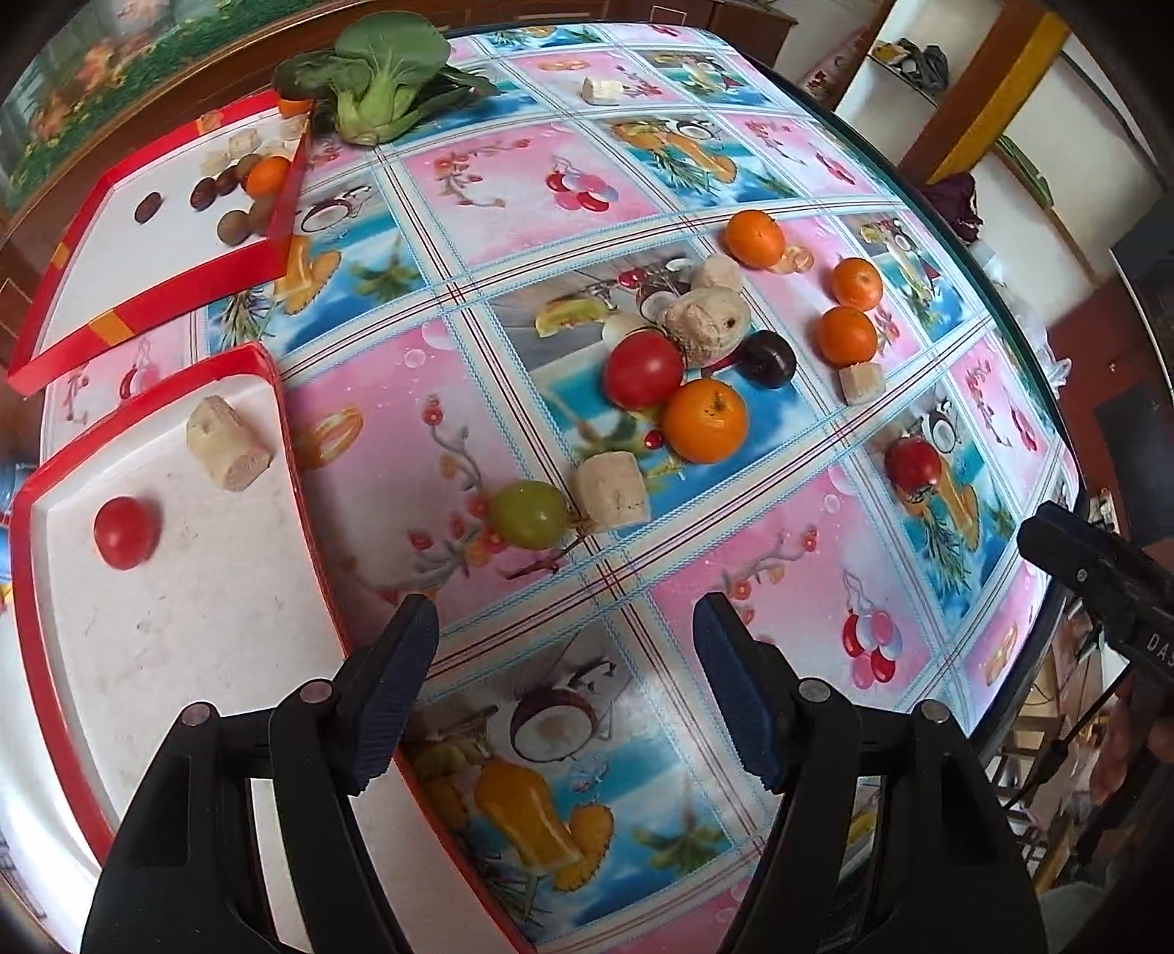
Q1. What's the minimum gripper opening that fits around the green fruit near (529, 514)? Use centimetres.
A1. around 2.8 centimeters

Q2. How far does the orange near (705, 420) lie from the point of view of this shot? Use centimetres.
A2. around 16.8 centimeters

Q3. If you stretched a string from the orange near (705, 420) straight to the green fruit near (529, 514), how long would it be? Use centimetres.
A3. around 7.6 centimeters

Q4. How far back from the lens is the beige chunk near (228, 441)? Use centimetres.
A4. around 14.2 centimeters

